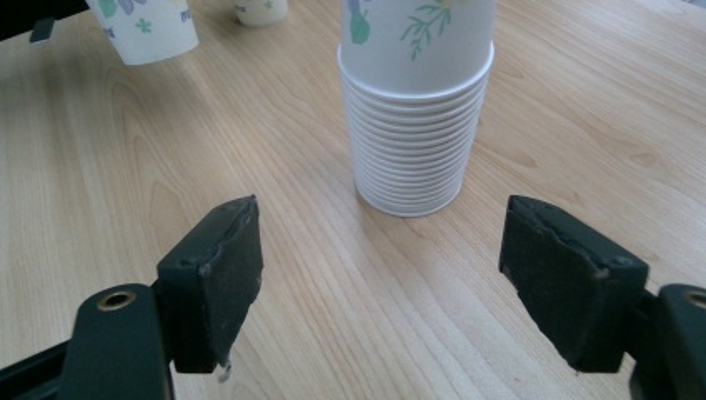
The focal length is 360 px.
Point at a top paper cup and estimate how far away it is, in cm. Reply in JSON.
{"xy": [415, 42], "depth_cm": 13.4}
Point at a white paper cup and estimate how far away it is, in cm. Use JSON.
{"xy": [149, 27], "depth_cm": 22.9}
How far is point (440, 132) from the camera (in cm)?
16.9
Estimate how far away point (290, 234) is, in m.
0.23
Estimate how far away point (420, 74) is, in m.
0.14
